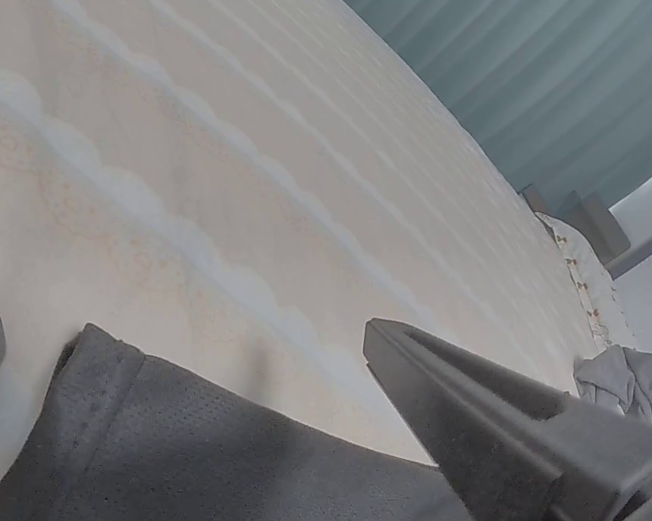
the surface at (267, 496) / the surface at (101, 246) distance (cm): 8.8
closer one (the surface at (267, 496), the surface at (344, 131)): surface at (267, 496)
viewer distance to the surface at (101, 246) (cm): 10.5
